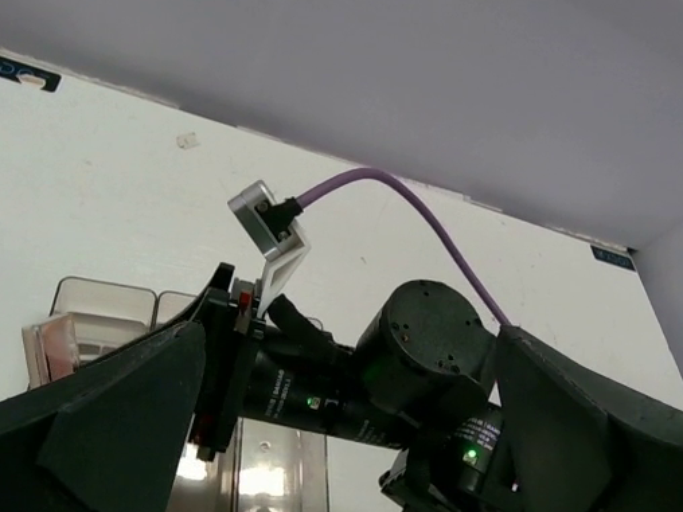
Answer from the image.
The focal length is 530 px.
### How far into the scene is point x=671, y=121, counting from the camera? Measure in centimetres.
76.5 centimetres.

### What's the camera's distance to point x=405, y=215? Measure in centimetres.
77.0 centimetres.

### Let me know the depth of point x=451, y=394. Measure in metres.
0.272 metres.

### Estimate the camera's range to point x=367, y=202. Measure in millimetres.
751 millimetres.

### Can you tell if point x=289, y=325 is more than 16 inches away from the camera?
No.

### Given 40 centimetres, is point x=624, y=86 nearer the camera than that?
No.

